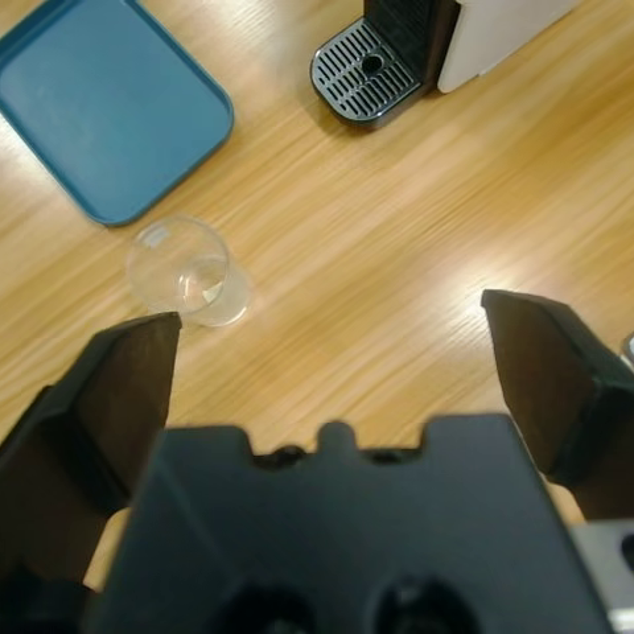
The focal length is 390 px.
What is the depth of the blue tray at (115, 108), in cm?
37.9
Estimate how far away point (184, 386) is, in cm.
35.6
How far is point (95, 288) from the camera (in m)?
0.36
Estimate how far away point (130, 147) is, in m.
0.37
